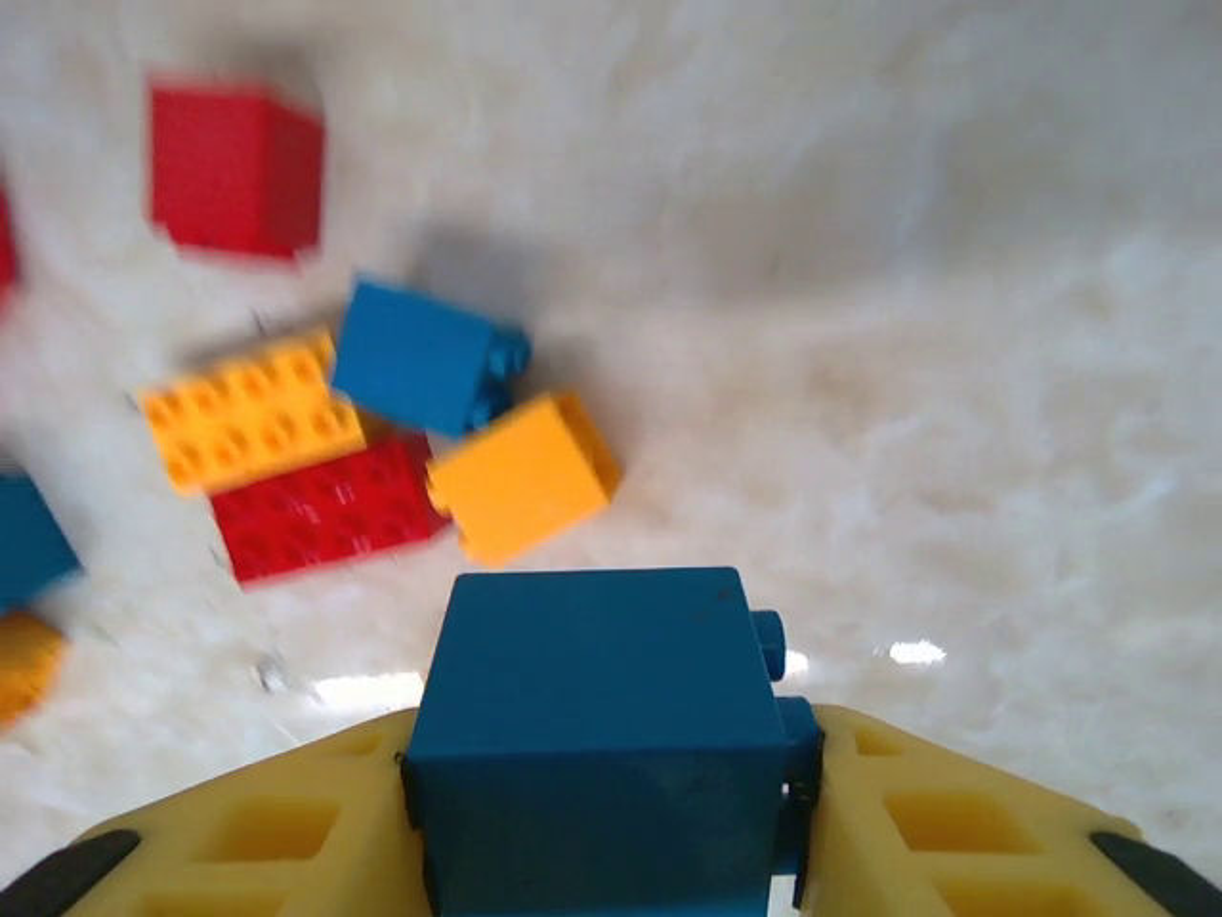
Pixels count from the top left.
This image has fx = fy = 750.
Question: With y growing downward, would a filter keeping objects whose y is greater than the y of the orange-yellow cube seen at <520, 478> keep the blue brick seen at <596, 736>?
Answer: yes

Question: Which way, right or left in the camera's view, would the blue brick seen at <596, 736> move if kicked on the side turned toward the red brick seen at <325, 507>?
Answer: right

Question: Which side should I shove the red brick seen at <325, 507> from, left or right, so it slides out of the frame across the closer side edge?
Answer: right

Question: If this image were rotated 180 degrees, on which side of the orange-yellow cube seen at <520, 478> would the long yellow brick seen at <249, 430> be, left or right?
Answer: right

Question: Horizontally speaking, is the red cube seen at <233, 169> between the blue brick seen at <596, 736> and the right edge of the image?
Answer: no

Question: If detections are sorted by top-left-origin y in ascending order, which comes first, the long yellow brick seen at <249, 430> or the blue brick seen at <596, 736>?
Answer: the long yellow brick

